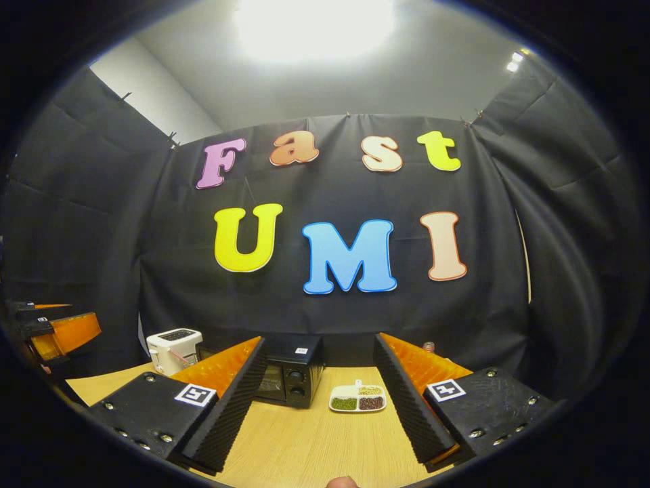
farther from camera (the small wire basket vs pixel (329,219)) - Small wire basket not found
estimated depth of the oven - 16 inches
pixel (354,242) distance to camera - 30 inches
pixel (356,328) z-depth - 28 inches
